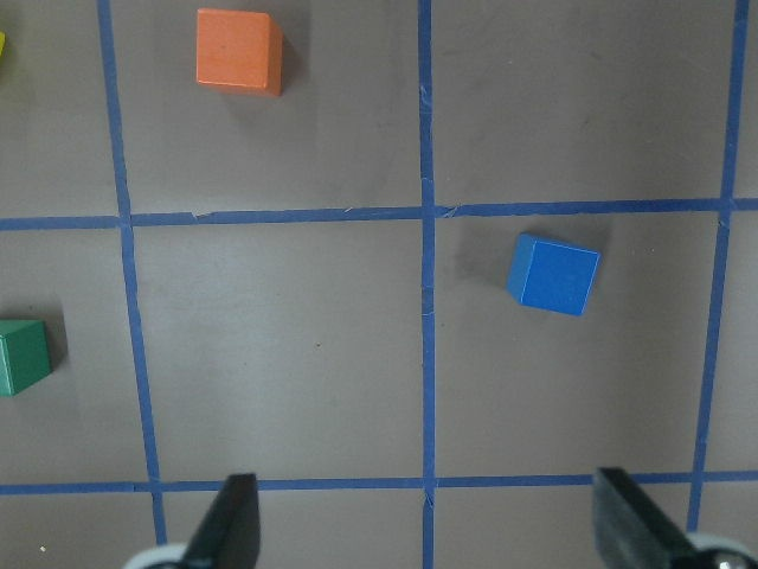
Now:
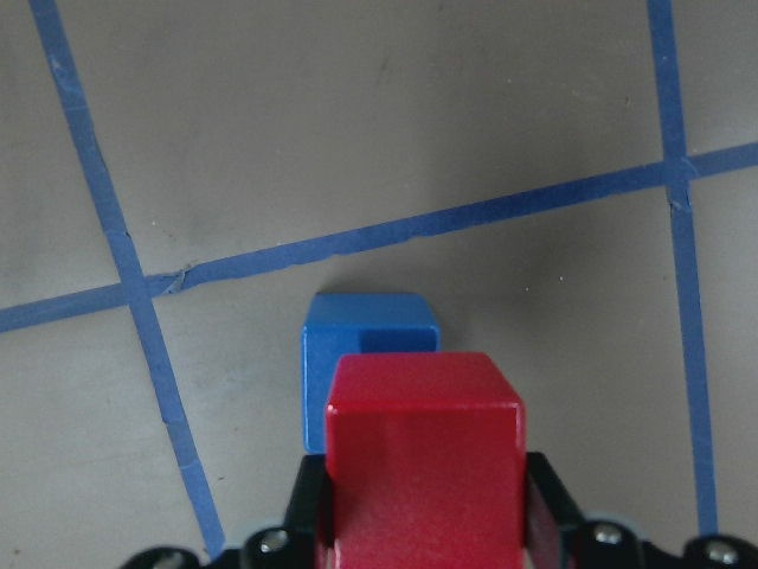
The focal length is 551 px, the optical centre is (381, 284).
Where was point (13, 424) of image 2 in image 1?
[341, 272]
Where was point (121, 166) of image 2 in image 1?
[440, 146]
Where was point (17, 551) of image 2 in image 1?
[318, 346]
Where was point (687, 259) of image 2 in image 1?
[722, 253]
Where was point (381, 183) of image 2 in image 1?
[571, 180]
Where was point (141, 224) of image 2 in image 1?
[441, 178]
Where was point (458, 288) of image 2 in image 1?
[597, 245]
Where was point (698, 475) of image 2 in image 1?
[704, 379]
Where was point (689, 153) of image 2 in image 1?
[734, 196]
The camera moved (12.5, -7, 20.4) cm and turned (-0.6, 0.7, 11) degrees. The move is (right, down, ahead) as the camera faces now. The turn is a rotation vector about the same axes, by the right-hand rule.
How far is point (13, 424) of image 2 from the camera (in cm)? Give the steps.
In image 1: (341, 272)
Lens distortion: small
Corrected for the turn = (341, 272) rotated by (0.6, -0.7, -11) degrees = (332, 275)
Parallax in x = 332 - 13 = 319 px
Pixels from centre = 332 - 381 = -49 px
Depth = (focal length · move right - pixels from centre · move ahead) / parallax = (551 · 12.5 - (-49) · 20.4) / 319 = (6887.5 - (-999.6)) / 319 = 7887.1 / 319 = 24.7 cm
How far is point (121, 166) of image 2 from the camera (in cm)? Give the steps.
In image 1: (440, 146)
Lens distortion: small
Corrected for the turn = (440, 146) rotated by (0.6, -0.7, -11) degrees = (405, 132)
Parallax in x = 405 - 121 = 284 px
Pixels from centre = 405 - 381 = 24 px
Depth = (focal length · move right - pixels from centre · move ahead) / parallax = (551 · 12.5 - 24 · 20.4) / 284 = (6887.5 - 489.6) / 284 = 6397.9 / 284 = 22.5 cm
